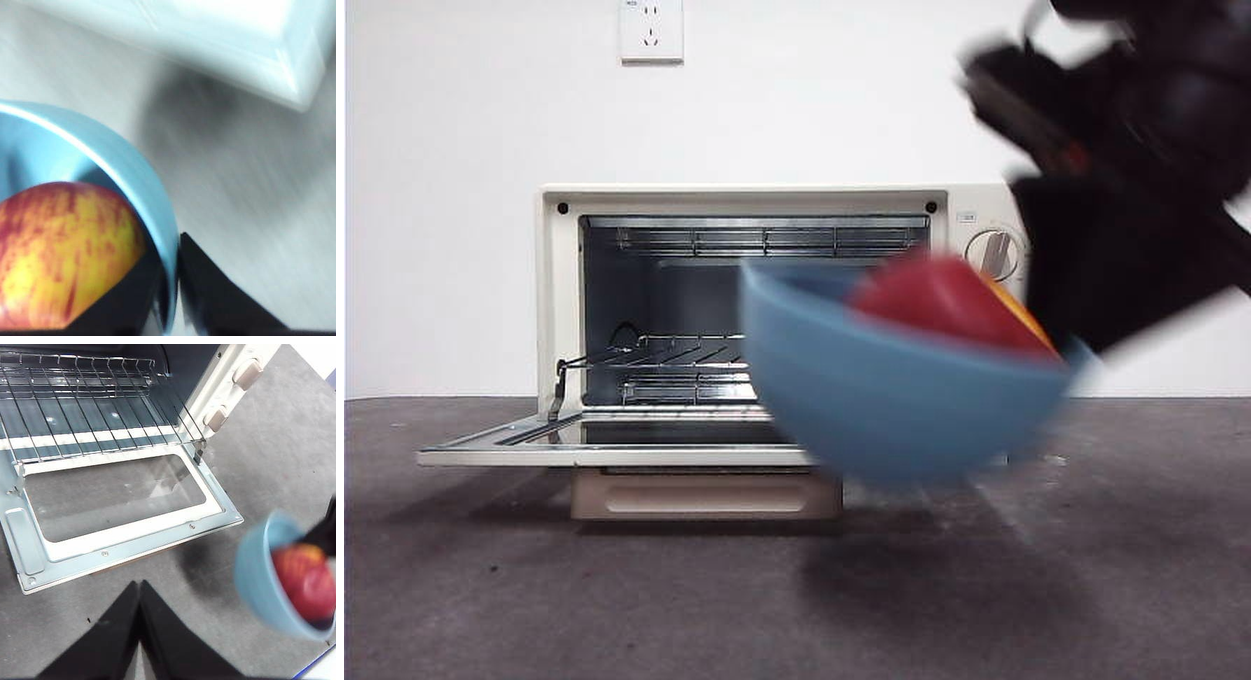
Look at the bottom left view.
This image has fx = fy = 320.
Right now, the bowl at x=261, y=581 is 0.215 m from the gripper tips.
